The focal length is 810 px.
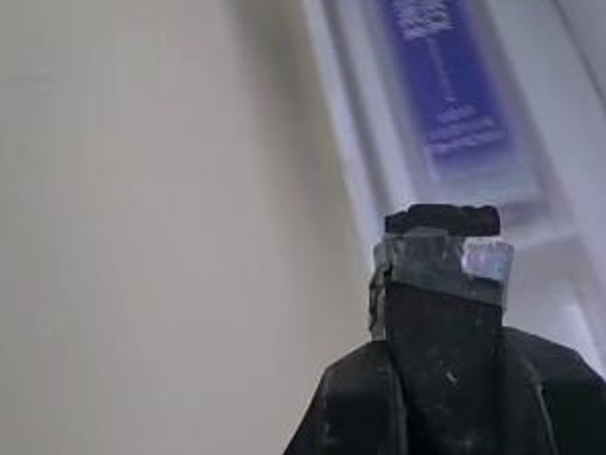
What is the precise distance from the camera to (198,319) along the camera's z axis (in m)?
0.172

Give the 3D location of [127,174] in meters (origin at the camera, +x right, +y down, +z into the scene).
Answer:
(-0.041, -0.012, 0.194)

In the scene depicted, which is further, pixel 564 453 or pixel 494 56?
pixel 494 56

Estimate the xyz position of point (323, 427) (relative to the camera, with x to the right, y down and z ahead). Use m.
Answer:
(0.002, 0.019, 0.075)

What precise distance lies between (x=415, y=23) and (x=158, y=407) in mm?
99

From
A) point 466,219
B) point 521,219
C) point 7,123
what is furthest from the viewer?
point 7,123

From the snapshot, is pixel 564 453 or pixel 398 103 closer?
pixel 564 453

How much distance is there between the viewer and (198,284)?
17.6cm

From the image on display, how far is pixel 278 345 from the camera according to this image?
166 millimetres

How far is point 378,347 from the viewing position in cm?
9.2

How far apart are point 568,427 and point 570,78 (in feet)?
0.410

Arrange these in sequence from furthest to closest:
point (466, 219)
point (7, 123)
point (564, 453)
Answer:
point (7, 123), point (466, 219), point (564, 453)

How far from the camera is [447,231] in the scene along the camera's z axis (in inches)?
4.00

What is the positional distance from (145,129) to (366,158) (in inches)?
2.21

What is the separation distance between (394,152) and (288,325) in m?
0.044

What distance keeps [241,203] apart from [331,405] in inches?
4.32

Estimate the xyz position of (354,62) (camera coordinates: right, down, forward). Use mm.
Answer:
(12, -38, 191)

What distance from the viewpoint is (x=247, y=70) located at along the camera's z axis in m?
0.203

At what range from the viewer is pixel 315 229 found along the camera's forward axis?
17.7 centimetres

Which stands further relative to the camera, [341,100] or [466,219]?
[341,100]

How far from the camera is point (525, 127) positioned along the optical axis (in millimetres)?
176

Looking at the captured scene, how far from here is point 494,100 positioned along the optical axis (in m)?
0.169

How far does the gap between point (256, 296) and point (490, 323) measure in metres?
0.086
